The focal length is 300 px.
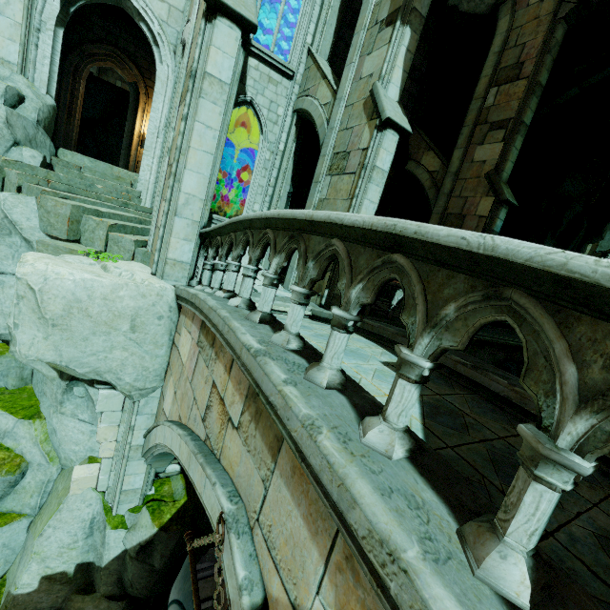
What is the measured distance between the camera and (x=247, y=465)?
275 centimetres

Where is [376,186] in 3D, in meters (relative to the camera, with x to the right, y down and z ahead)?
(1.82, -3.05, 7.83)

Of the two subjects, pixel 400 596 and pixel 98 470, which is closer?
pixel 400 596

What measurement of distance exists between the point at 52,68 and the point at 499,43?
49.0 feet

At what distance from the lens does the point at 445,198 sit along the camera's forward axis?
12305 mm

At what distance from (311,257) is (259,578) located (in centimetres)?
252

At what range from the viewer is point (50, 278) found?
4.72 meters

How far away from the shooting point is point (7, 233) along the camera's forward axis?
7.00 m

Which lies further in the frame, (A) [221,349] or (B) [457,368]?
(B) [457,368]

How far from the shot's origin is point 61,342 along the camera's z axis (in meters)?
5.09

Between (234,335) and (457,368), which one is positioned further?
(457,368)

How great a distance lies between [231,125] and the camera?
19.1 m

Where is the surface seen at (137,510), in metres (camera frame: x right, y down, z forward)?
(-3.89, 4.78, 7.09)

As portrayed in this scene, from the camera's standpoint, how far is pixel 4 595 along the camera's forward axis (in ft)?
22.6

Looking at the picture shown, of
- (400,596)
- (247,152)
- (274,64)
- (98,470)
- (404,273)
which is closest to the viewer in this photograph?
(400,596)

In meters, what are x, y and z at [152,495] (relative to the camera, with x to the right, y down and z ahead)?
(-3.73, 4.67, 7.49)

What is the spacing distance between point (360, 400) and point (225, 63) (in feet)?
20.6

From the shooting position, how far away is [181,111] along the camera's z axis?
6.54 m

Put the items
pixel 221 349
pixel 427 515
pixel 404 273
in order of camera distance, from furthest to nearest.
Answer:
pixel 221 349 → pixel 404 273 → pixel 427 515

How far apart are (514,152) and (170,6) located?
12112 mm

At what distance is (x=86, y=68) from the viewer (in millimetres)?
13125

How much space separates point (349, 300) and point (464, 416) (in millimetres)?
2230

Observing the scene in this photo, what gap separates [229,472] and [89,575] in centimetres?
760
